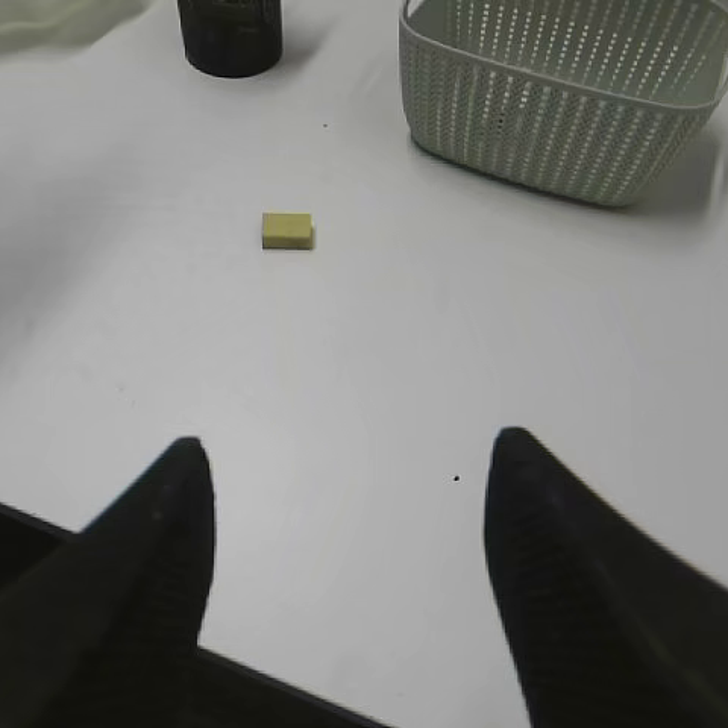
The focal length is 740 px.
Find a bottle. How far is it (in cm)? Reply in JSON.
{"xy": [231, 37], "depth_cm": 54.8}
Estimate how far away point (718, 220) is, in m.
0.493
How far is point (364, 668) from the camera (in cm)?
31.4
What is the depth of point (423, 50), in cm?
45.6
